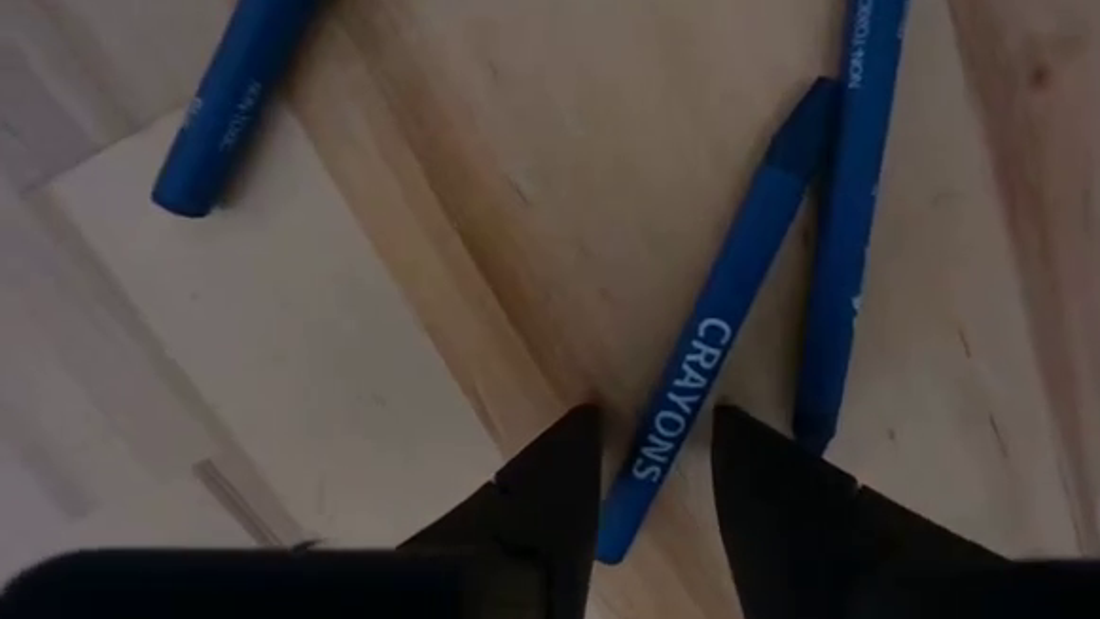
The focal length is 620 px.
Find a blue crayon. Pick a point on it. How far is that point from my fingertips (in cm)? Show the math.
Where the fingertips would meet: pixel (666, 438), depth ≈ 11.0 cm
Blue crayon: pixel (729, 290), depth ≈ 9.4 cm
Ahead = object depth - fingertip depth = 9.4 - 11.0 = -1.6 cm
Right of the fingertips ≈ 0.8 cm
Down from the fingertips ≈ -2.5 cm
Straight-line distance = sqrt(ahead^2 + right^2 + down^2) = sqrt((-1.6)^2 + 0.8^2 + (-2.5)^2) = 3.1 cm
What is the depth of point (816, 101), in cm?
8.8
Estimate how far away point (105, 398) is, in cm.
10.6
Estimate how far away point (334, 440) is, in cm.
10.9
